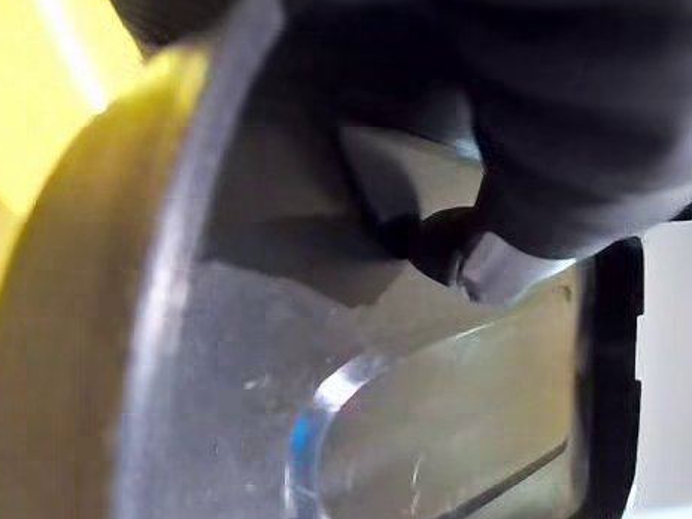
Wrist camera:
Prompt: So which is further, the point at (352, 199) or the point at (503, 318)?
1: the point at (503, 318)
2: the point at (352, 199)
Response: 1

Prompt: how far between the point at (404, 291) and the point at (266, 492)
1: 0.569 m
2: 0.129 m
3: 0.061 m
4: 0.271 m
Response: 3

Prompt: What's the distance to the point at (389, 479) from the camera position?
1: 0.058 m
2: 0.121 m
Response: 2

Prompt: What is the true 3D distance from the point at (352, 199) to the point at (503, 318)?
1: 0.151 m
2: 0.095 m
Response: 2

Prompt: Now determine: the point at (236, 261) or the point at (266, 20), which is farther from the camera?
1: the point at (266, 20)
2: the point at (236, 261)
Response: 2

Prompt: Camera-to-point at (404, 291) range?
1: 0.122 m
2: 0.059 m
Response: 1

